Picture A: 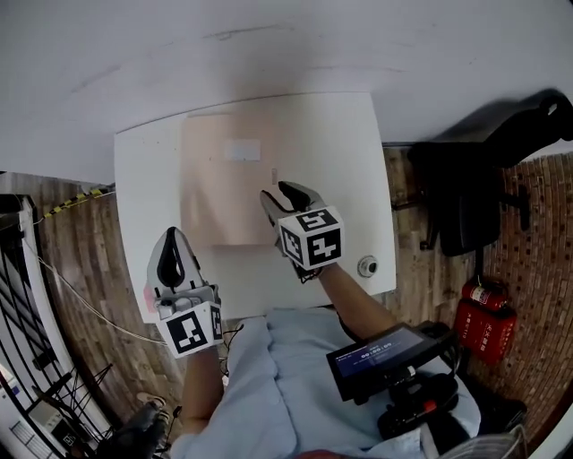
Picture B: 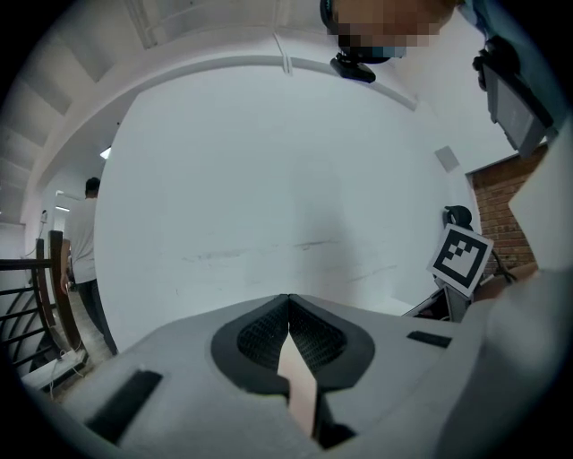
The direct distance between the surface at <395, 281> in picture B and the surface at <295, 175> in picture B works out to 63 cm.
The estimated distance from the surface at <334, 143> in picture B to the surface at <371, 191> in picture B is 26 cm.
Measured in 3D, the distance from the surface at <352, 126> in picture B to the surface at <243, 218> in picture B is 70 cm.
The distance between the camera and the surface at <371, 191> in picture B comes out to 52 cm.
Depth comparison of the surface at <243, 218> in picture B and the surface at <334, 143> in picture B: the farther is the surface at <334, 143> in picture B.
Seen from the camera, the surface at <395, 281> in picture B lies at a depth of 49 cm.
